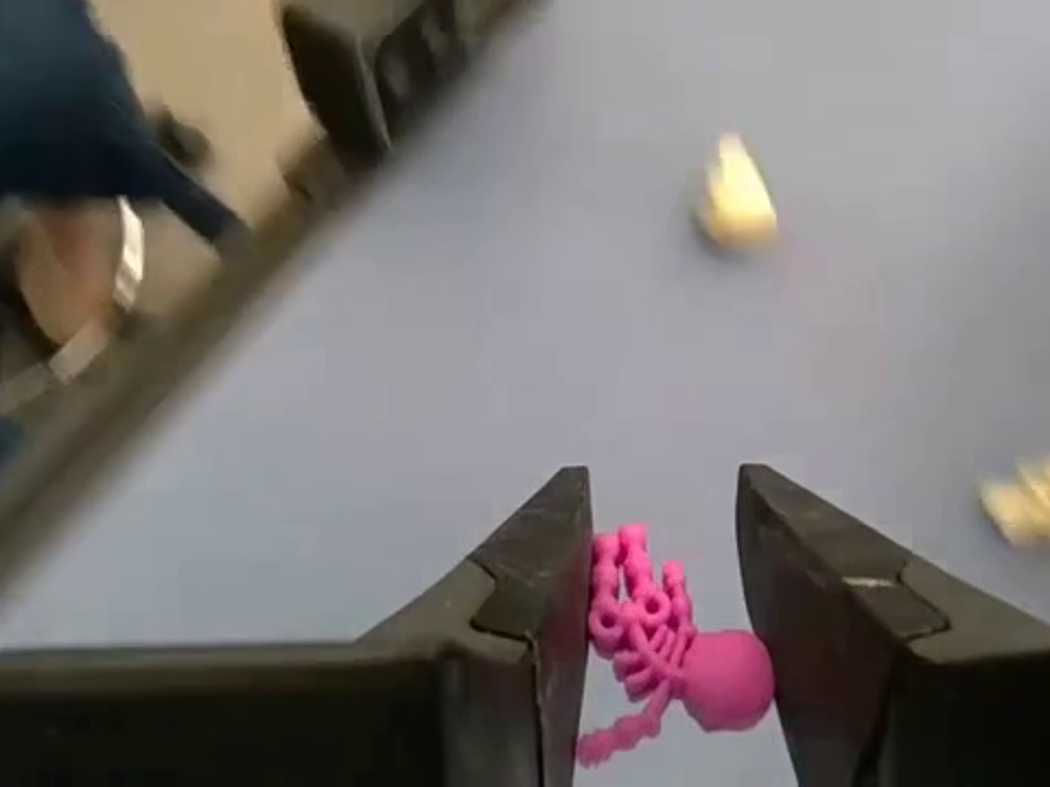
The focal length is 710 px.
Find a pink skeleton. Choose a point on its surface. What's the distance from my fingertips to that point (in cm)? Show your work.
Where the fingertips would meet: pixel (666, 517), depth ≈ 10.9 cm
Pink skeleton: pixel (687, 665), depth ≈ 9.0 cm
Forward = object depth − fingertip depth = 9.0 − 10.9 = -1.9 cm
Right of the fingertips ≈ 0.1 cm
Down from the fingertips ≈ 1.6 cm
Total distance = √(forward² + right² + down²) = √((-1.9)² + 0.1² + 1.6²) = 2.5 cm
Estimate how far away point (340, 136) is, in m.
0.201
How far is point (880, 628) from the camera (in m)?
0.063
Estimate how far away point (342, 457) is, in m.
0.194
